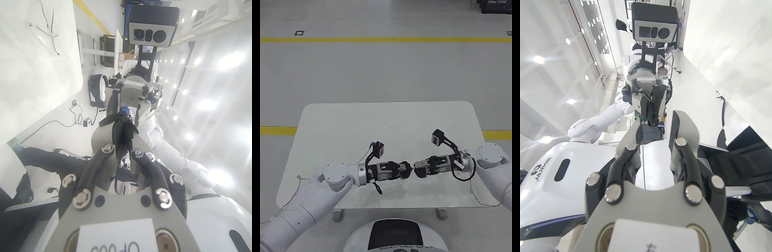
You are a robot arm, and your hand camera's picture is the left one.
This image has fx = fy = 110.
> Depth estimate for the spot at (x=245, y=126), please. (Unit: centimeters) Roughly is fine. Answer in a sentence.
The camera sees the spot at (x=245, y=126) at a depth of 299cm.
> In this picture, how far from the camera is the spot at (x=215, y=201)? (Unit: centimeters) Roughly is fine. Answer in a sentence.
The estimated depth of the spot at (x=215, y=201) from the camera is 33cm.
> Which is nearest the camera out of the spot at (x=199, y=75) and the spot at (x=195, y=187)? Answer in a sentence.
Between the spot at (x=199, y=75) and the spot at (x=195, y=187), the one that comes first in depth is the spot at (x=195, y=187).
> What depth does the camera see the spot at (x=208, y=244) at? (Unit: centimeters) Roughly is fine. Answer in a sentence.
From the lens, the spot at (x=208, y=244) is about 25cm away.
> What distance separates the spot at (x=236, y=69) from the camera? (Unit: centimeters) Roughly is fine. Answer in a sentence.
Looking through the camera, the spot at (x=236, y=69) is about 325cm away.
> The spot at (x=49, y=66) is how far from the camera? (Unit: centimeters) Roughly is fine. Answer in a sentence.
The camera's distance to the spot at (x=49, y=66) comes out to 29cm.
